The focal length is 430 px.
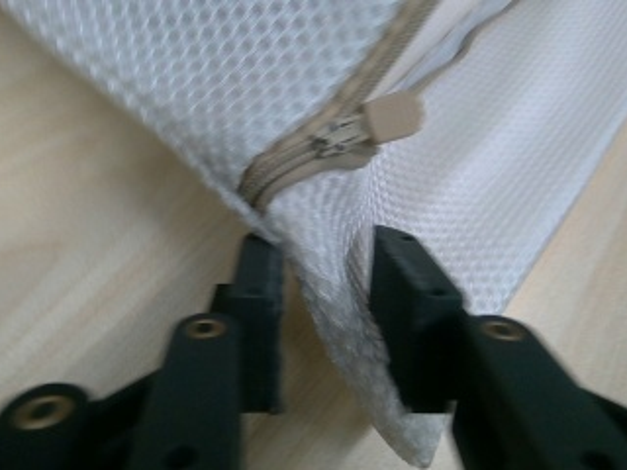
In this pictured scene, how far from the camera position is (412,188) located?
0.446 ft

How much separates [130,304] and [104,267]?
0.013 m

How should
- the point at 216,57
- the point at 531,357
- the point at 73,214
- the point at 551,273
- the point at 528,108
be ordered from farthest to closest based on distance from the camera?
the point at 528,108
the point at 551,273
the point at 73,214
the point at 216,57
the point at 531,357

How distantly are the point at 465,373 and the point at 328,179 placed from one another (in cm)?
4.6

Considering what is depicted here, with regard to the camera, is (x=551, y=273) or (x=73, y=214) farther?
(x=551, y=273)

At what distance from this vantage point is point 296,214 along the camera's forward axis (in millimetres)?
91

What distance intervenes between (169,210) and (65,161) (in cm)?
3.5

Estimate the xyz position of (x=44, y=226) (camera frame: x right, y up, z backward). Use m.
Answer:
(-0.077, 0.002, -0.116)

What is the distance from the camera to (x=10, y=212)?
115 mm

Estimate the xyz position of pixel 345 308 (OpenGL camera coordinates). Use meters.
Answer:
(0.007, -0.016, -0.092)

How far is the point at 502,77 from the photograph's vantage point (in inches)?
6.95

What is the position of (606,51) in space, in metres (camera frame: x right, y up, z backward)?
(0.133, 0.083, -0.199)

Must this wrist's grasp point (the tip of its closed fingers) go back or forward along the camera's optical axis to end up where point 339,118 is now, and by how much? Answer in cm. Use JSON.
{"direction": "back", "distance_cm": 2.4}

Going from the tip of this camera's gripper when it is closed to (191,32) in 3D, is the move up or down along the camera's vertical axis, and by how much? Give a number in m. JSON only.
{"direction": "up", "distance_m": 0.051}

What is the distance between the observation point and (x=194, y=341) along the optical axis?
0.065 metres

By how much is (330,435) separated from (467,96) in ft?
0.436

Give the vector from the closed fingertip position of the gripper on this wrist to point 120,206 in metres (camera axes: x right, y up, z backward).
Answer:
(-0.061, 0.016, -0.009)

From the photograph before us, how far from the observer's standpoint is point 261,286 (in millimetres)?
76

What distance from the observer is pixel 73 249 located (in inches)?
4.55

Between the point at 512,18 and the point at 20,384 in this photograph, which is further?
the point at 512,18

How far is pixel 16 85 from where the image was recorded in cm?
13.1

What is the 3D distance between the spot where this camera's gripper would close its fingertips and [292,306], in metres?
0.015

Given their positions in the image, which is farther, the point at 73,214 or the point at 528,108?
the point at 528,108

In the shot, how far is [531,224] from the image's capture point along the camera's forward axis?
15.3 centimetres

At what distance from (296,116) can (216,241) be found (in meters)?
0.052

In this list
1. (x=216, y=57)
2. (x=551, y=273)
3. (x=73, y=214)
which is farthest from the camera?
(x=551, y=273)

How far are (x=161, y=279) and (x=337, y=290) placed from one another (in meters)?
0.055
